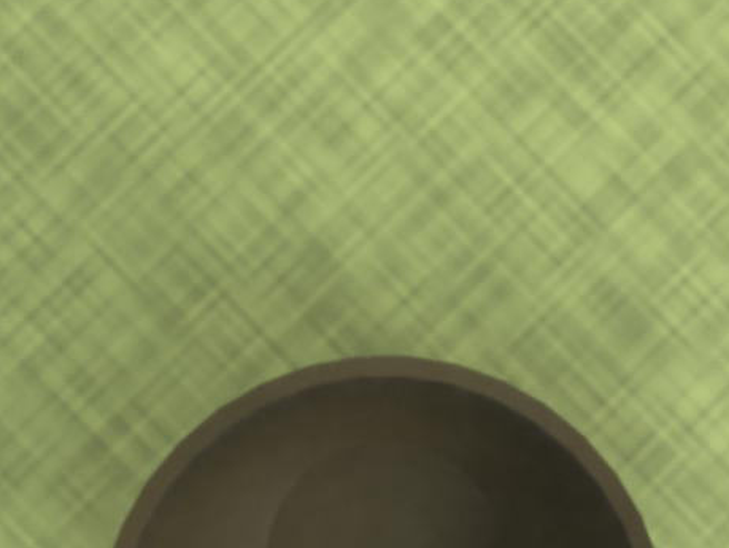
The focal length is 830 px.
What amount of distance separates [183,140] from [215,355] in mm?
41

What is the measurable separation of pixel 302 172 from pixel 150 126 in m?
0.030

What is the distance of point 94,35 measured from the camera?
156 millimetres

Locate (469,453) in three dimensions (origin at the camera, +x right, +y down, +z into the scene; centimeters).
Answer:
(1.9, 3.2, 15.1)

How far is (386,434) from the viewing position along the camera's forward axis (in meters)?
0.152

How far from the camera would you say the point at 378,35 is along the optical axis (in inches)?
6.10

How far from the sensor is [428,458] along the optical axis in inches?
6.06

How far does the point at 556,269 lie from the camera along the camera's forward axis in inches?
6.14

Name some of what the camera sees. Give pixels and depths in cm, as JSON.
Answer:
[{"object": "bowl", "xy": [383, 528], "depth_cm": 15.5}]

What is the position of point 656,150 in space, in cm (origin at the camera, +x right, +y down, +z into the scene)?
(5.6, -2.4, 15.4)

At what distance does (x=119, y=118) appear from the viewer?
0.157 m

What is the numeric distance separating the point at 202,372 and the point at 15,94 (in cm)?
6.3

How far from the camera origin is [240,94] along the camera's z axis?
156 millimetres

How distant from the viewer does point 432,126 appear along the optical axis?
0.510ft
